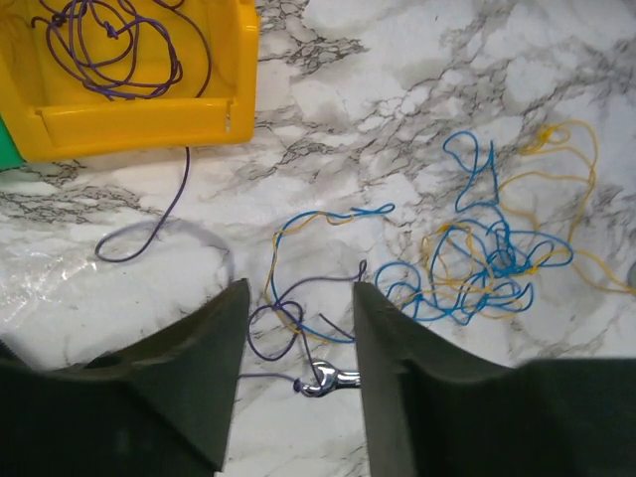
[request] Where along the depth axis is the spot at x=46, y=286, counting from the camera? Measure in cm. Digits only.
[reply] 21.8
[request] I want to know how far the spot at x=410, y=351 is from the camera. Measure in cm. Digits only.
[reply] 8.1
[request] If I'm looking through this camera, how far away is the spot at x=371, y=292? Measure in cm. Digits only.
[reply] 12.9
[request] Nearer to camera: the spot at x=189, y=363, or the spot at x=90, y=326?
[reply] spot at x=189, y=363
[request] How do the spot at x=38, y=28 and the spot at x=616, y=140 compare, which is closer to the camera?
[reply] spot at x=38, y=28
[request] What is the direct line distance between the spot at x=616, y=140 and the spot at x=410, y=351? Measure in cm. Digits only.
[reply] 45.2
